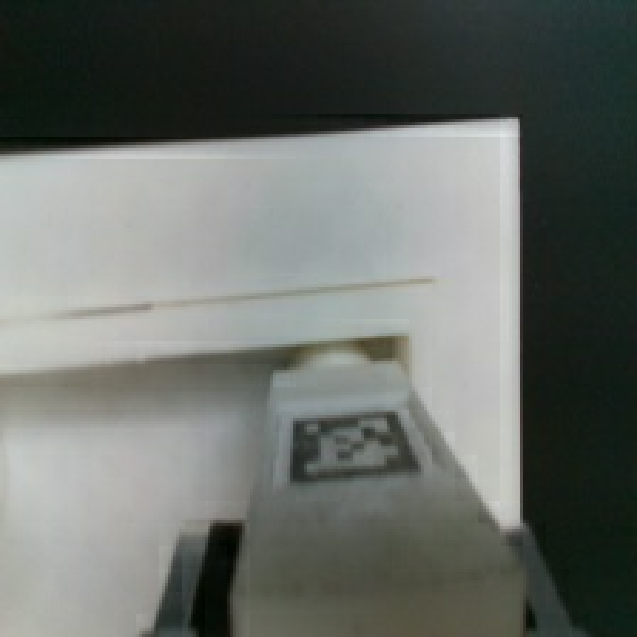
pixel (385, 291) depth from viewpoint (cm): 10.5
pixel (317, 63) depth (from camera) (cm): 12.9
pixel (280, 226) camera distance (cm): 10.3
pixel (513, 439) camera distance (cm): 10.8
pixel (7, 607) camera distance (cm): 13.6
